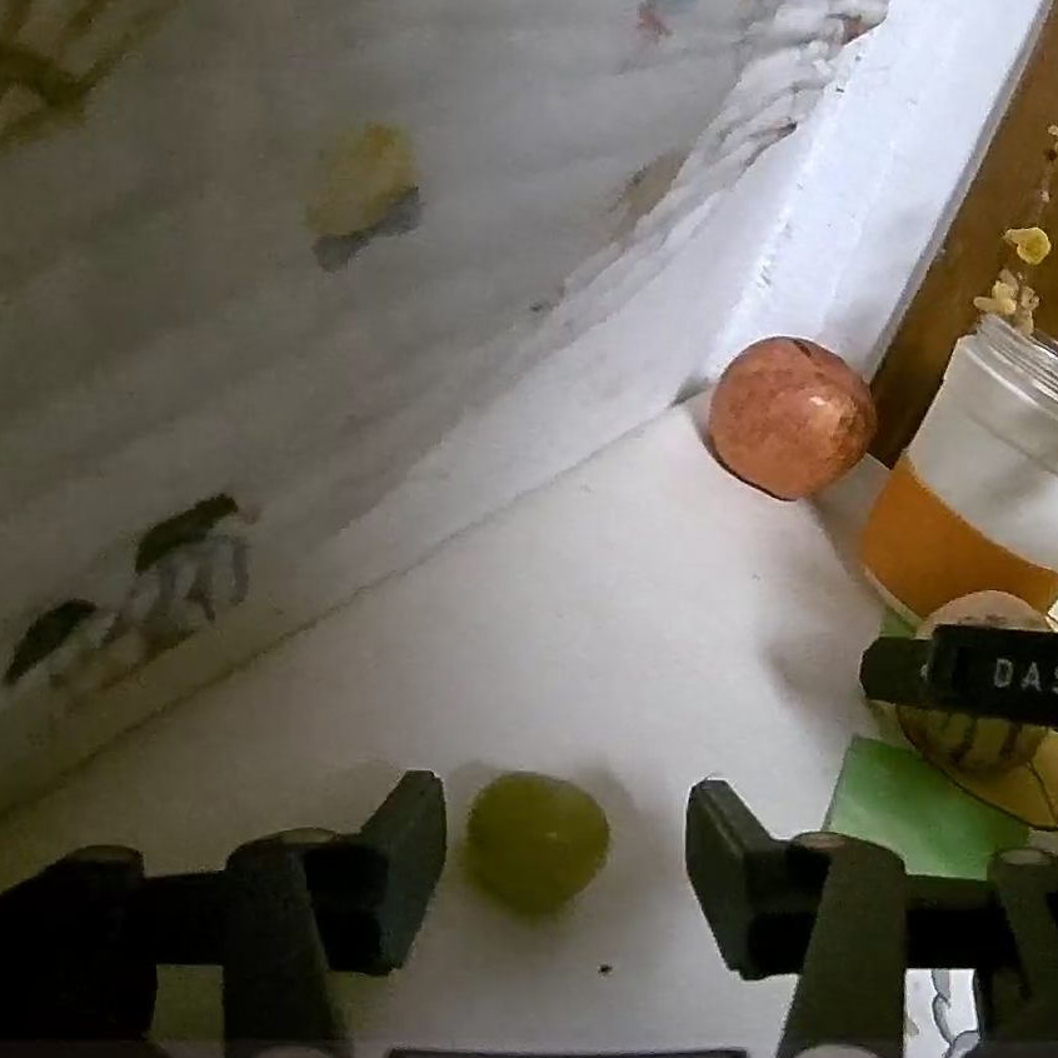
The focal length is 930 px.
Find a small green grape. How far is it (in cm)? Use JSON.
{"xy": [539, 836], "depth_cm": 15.7}
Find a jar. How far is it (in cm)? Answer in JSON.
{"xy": [1011, 480], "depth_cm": 27.6}
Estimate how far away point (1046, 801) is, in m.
0.26
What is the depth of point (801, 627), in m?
0.28
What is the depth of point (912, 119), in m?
0.34
